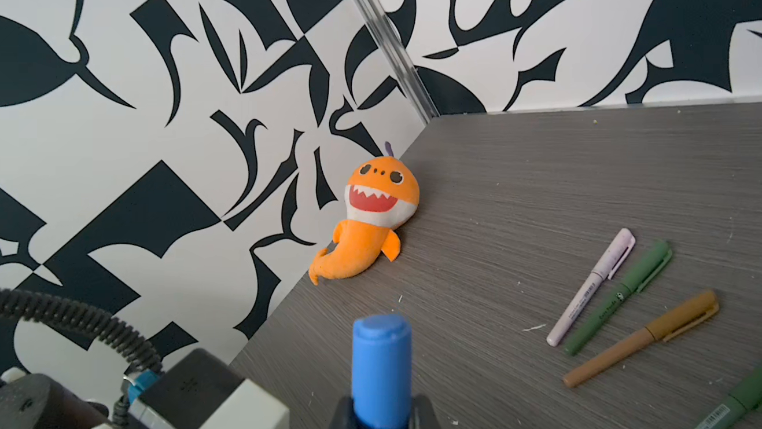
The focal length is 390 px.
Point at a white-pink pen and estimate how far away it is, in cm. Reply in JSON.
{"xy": [621, 245], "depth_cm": 39.0}
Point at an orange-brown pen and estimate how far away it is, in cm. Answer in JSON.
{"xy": [694, 310], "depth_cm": 31.6}
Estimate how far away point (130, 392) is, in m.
0.150
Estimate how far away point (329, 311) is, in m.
0.598
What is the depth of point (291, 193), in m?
0.759
